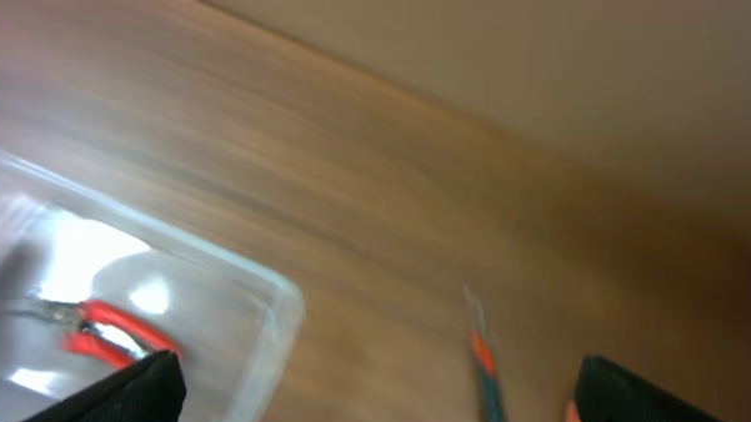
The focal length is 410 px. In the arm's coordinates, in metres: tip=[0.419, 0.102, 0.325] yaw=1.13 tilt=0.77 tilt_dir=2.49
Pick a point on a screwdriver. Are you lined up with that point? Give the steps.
Screwdriver: pixel (491, 403)
Going straight down, the gripper lands at: (311, 361)
Gap right in the picture ≈ 0.192 m
Gap up in the picture ≈ -0.042 m
Picture right, in the arm's axes = (cos(yaw), sin(yaw)) = (cos(1.13), sin(1.13)) = (0.427, 0.904)
Picture up, in the arm's axes = (-sin(yaw), cos(yaw)) = (-0.904, 0.427)
Move = gap right × picture right + gap up × picture up = 0.192 × (0.427, 0.904) + (-0.042) × (-0.904, 0.427) = (0.120, 0.156) m
New position = tip + move = (0.419, 0.102) + (0.120, 0.156) = (0.539, 0.258) m
Distance to move = √(0.120² + 0.156²) = 0.197 m
Lined up (within 0.02 m)? 0.197 ≥ 0.02, so no
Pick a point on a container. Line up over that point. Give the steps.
Container: pixel (75, 249)
Going straight down, the gripper lands at: (311, 361)
Gap right in the picture ≈ -0.242 m
Gap up in the picture ≈ 0.105 m
Picture right, in the arm's axes = (cos(yaw), sin(yaw)) = (cos(1.13), sin(1.13)) = (0.427, 0.904)
Picture up, in the arm's axes = (-sin(yaw), cos(yaw)) = (-0.904, 0.427)
Move = gap right × picture right + gap up × picture up = -0.242 × (0.427, 0.904) + 0.105 × (-0.904, 0.427) = (-0.198, -0.174) m
New position = tip + move = (0.419, 0.102) + (-0.198, -0.174) = (0.221, -0.072) m
Distance to move = √((-0.198)² + (-0.174)²) = 0.264 m
Already lined up (within 0.02 m)? 0.264 ≥ 0.02, so no
